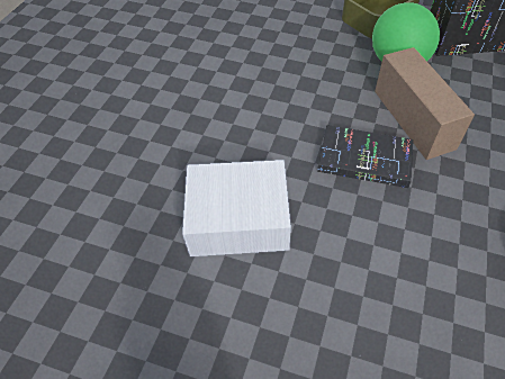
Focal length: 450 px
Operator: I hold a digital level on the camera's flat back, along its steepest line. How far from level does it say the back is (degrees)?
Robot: 34
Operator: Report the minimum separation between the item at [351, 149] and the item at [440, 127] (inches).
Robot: 0.2
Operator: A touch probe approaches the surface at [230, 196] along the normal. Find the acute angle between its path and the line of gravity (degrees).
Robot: 0
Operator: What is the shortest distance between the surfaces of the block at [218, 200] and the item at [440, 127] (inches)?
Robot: 5.1
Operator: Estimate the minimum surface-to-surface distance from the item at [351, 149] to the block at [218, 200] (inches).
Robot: 1.3
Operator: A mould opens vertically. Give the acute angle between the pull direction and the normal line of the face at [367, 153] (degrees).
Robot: 0
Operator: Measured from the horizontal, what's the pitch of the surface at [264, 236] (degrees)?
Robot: 90
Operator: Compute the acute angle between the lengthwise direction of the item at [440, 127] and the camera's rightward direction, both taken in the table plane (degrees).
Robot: 70
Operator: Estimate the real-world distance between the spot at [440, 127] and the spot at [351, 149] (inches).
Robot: 3.0
